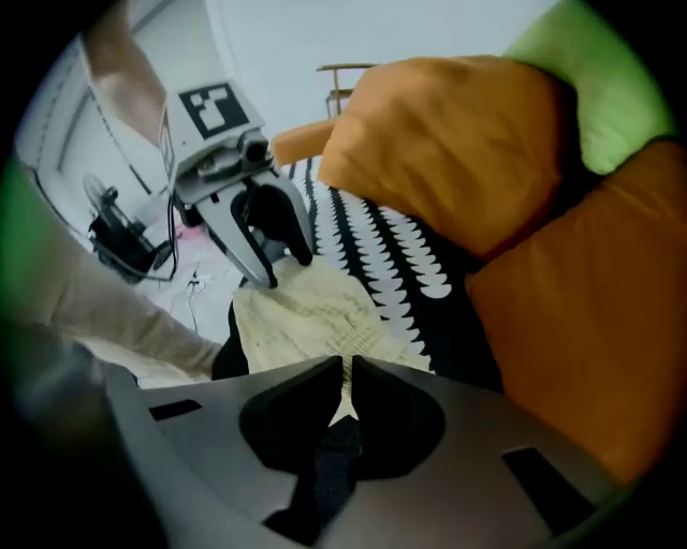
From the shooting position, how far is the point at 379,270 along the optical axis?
23.5 centimetres

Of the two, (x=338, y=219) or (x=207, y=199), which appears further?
(x=338, y=219)

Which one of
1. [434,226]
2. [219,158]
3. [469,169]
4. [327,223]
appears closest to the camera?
[219,158]

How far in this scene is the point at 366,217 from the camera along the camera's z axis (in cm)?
30.8

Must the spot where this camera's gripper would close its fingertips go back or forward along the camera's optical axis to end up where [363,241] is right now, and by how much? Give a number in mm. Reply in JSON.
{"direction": "forward", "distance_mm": 166}

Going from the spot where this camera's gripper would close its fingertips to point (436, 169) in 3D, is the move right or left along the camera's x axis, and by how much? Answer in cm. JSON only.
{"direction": "right", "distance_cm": 12.9}

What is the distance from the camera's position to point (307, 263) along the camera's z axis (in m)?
0.177

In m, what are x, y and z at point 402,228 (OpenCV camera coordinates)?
(0.099, -0.079, 0.270)

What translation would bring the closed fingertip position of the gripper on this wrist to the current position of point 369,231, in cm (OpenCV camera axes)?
(5.1, -13.0, 17.7)

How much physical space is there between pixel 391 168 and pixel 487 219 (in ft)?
0.541

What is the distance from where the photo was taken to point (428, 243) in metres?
0.241

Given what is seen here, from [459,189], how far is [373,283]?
173mm

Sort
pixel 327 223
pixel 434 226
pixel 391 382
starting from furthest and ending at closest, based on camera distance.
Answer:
1. pixel 327 223
2. pixel 434 226
3. pixel 391 382

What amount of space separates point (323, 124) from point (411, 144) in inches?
20.78

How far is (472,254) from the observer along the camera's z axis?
7.87 inches

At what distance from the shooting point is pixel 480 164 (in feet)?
0.439

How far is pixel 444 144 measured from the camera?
15.3 centimetres

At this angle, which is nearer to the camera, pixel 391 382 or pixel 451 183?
pixel 391 382

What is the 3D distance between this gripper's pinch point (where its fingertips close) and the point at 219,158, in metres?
0.196

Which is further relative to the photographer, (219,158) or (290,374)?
(219,158)

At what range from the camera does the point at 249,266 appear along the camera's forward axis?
127 mm

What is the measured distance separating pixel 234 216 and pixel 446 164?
0.249 m

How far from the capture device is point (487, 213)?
15.7 cm

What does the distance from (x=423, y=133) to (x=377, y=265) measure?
7.91 inches

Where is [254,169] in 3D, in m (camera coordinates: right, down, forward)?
(-0.091, -0.106, 0.136)

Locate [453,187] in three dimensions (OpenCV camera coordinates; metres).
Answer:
(0.141, -0.114, 0.174)

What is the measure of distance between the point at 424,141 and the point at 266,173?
20.6 cm
